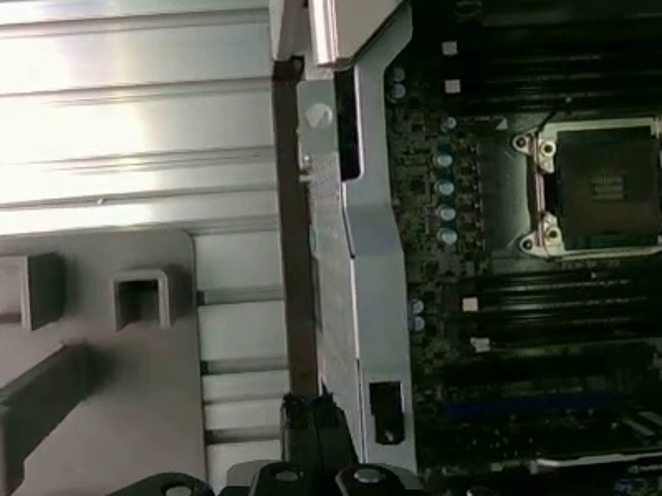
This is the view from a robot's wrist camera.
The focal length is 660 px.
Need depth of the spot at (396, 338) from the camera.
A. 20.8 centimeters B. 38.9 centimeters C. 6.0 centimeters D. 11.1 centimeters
A
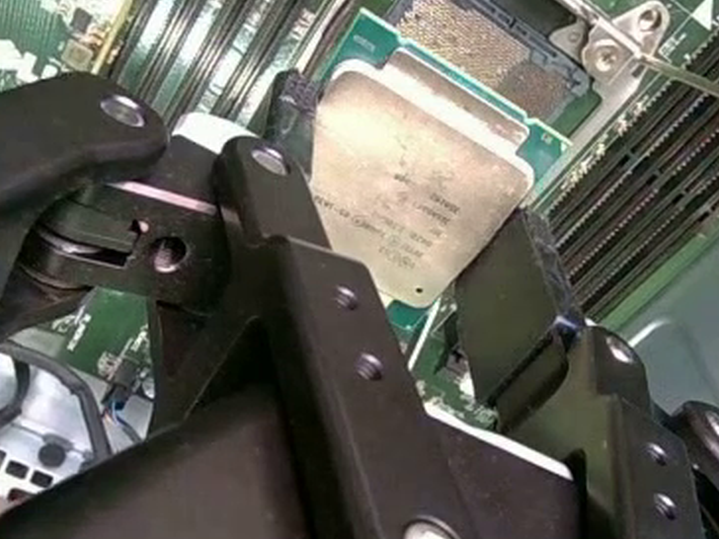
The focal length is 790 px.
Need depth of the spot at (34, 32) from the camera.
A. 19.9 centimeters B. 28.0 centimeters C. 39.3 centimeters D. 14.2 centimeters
A
